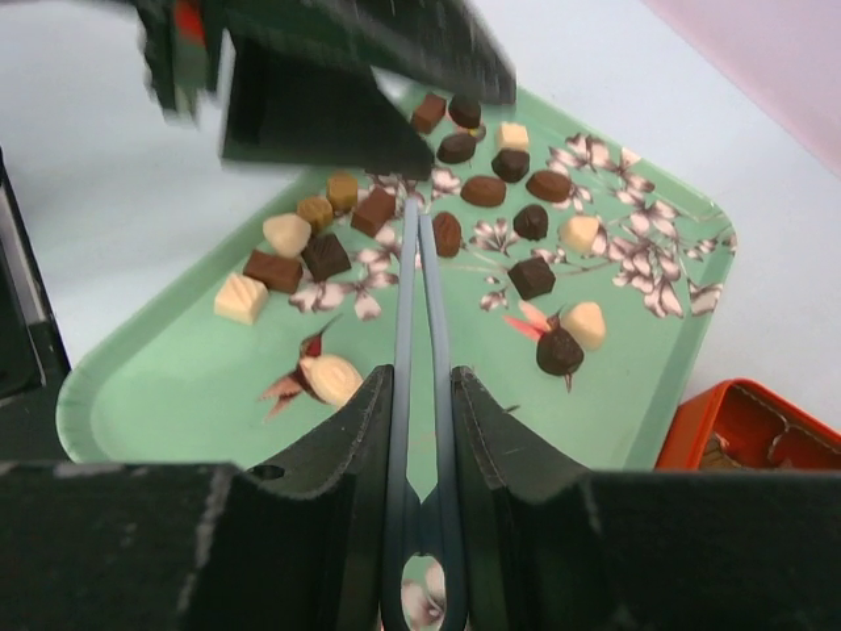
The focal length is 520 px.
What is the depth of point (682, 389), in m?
0.346
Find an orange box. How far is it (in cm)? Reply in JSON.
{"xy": [766, 433], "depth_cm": 31.8}
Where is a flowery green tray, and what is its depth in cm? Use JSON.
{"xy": [167, 391], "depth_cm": 29.8}
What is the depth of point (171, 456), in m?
0.281
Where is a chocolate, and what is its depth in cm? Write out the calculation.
Pixel: (325, 257)
Endpoints: (315, 238), (334, 275)
Size in the image = √((334 − 315)² + (275 − 238)²) = 42 px
Actual size ≈ 2.8 cm
Depth = focal length × actual size / size in the image = 520 × 2.8 / 42 = 34.7 cm
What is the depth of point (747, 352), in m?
0.397
